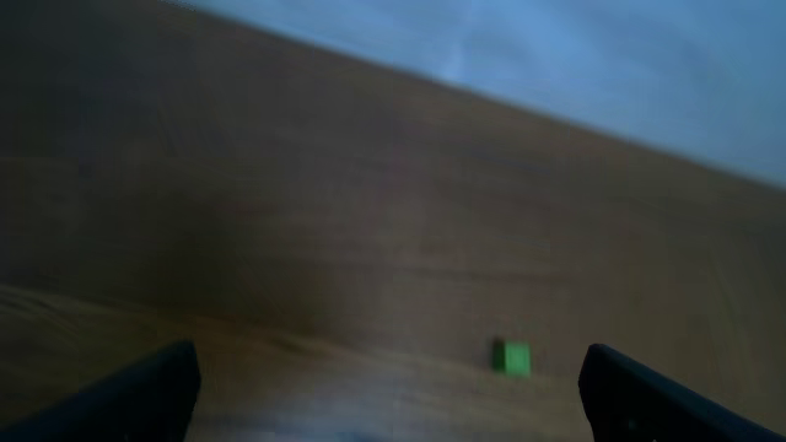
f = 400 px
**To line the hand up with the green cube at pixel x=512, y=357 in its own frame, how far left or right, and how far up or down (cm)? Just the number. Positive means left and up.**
-11.8, -23.8

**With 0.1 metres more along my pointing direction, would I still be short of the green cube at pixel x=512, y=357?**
yes

